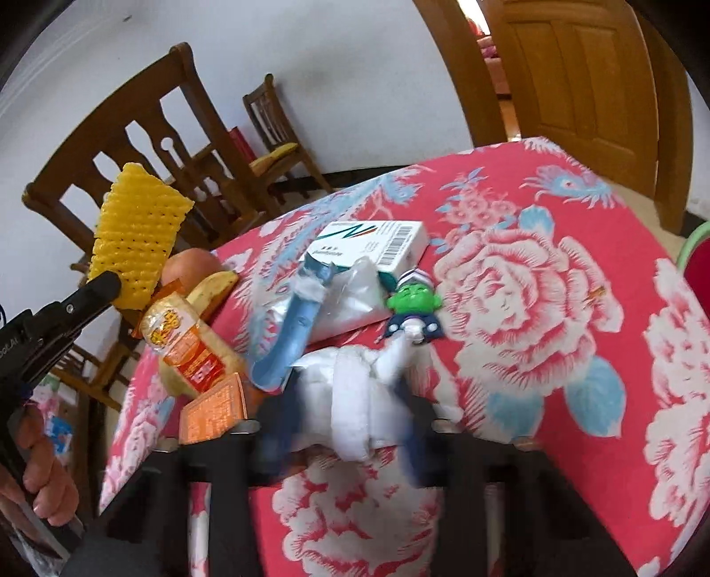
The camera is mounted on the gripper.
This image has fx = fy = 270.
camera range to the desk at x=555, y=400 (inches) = 4
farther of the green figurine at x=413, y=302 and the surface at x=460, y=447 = green figurine at x=413, y=302
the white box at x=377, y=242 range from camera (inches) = 7
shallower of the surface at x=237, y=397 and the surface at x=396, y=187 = surface at x=237, y=397
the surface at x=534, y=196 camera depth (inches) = 7
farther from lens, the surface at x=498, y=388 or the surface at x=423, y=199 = surface at x=423, y=199
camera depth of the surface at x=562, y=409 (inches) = 3
